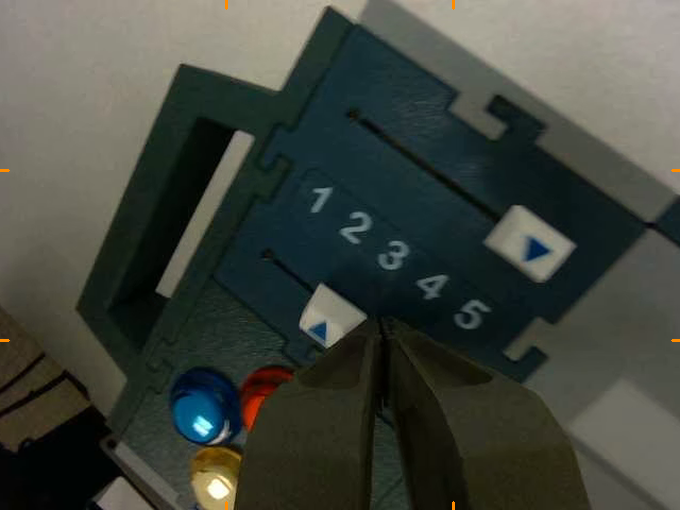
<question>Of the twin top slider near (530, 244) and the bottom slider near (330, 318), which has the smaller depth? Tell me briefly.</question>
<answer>The twin top slider, I think.</answer>
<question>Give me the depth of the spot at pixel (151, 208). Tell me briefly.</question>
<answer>Approximately 17.1 centimeters.</answer>
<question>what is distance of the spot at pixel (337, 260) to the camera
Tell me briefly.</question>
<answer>Somewhere near 14.9 centimeters.</answer>
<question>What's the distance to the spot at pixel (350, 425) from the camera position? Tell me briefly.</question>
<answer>I'd say 7.5 centimeters.</answer>
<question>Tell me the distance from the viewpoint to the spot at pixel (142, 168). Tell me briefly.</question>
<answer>Roughly 16.9 centimeters.</answer>
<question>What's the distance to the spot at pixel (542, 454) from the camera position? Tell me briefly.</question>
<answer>6.9 centimeters.</answer>
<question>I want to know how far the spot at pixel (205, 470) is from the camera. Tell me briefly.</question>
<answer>18.1 centimeters, roughly.</answer>
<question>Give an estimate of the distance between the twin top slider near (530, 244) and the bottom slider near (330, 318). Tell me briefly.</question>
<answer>Looks like 6.6 centimeters.</answer>
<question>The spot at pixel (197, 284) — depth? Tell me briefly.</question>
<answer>17.1 centimeters.</answer>
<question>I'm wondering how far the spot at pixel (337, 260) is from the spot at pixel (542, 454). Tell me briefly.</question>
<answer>~9.1 centimeters</answer>
